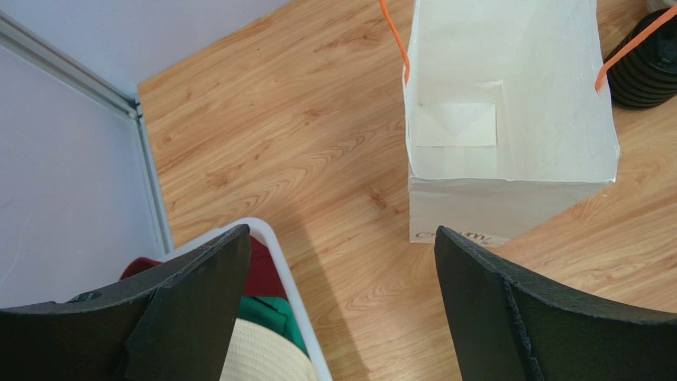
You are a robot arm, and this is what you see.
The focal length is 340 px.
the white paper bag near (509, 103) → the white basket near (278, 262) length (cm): 35.4
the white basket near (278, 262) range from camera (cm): 38.5
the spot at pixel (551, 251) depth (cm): 42.4
